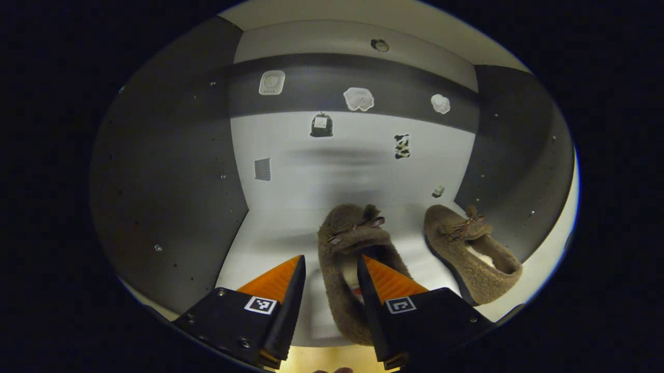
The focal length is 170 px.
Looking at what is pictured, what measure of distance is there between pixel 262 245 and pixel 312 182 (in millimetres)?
148

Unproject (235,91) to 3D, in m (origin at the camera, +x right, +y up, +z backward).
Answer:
(-0.154, 0.177, -0.185)

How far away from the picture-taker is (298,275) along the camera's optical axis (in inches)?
4.29

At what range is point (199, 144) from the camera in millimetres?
146

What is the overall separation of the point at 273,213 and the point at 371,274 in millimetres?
237

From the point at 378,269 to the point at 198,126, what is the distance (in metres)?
0.254

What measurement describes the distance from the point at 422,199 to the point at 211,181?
1.308 feet

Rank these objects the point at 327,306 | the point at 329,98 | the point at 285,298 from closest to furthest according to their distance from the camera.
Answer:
the point at 285,298
the point at 327,306
the point at 329,98

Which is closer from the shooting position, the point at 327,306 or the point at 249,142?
the point at 327,306

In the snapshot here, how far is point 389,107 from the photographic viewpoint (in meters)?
0.224

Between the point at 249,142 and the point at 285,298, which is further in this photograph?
the point at 249,142

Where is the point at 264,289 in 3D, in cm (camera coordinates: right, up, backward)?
(-4.4, -7.4, -8.2)

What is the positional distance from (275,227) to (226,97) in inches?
10.28

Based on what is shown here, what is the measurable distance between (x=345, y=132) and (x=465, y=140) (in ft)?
0.877

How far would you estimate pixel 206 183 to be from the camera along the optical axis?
16.8cm

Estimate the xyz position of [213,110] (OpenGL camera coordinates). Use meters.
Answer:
(-0.164, 0.124, -0.161)

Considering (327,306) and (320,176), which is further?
(320,176)

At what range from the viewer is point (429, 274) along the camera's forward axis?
0.585 feet

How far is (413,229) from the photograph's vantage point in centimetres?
26.9

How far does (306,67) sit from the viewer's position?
7.10 inches

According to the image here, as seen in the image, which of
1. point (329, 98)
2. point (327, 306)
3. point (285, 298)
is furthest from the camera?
point (329, 98)

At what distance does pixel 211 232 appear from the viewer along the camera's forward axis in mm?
169

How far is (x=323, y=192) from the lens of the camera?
301 millimetres
